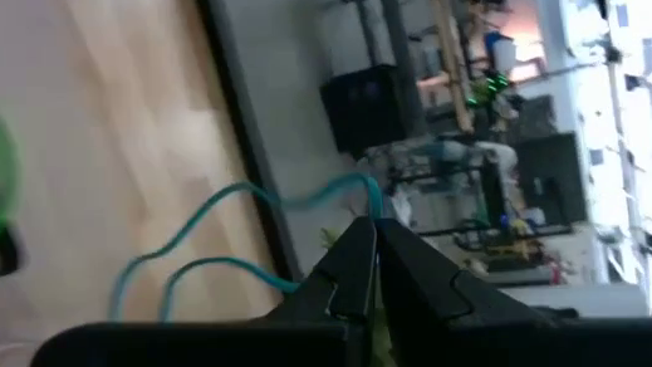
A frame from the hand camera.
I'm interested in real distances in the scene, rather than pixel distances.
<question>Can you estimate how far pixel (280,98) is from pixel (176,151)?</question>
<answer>~194 cm</answer>
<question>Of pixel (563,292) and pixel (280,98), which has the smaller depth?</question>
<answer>pixel (280,98)</answer>
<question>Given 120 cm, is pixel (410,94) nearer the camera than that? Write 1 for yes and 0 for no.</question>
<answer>0</answer>
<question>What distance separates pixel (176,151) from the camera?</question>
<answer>~34 cm</answer>
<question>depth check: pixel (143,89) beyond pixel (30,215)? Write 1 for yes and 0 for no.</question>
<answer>1</answer>
